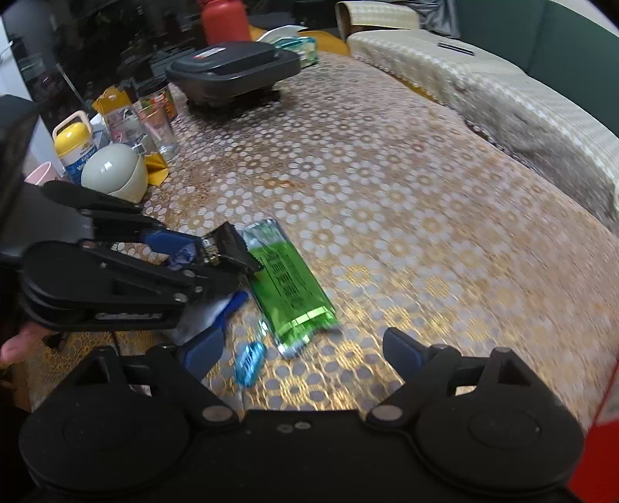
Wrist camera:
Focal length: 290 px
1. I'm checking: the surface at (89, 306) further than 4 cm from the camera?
yes
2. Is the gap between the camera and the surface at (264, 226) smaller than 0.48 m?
yes
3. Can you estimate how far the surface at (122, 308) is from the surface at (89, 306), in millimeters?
I get 19 mm.
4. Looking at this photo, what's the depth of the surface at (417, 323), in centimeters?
Its depth is about 20.6 cm.
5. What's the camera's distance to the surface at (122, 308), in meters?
The surface at (122, 308) sits about 0.116 m away.
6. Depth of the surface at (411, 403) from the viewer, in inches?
Looks like 2.4 in.
